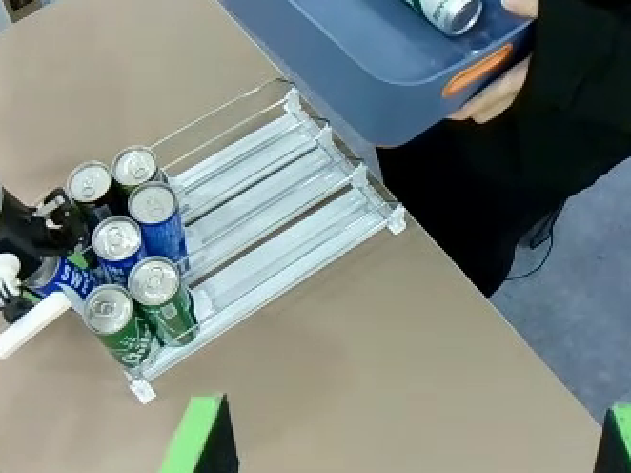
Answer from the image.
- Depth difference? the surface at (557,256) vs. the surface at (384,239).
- 97.4 cm
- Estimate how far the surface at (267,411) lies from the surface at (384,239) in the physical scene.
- 25.2 cm
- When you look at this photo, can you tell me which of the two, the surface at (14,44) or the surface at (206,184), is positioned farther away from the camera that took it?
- The surface at (14,44)
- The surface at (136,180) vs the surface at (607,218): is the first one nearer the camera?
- Yes
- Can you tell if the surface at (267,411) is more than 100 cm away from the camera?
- No
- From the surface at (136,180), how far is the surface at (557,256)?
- 138.2 cm
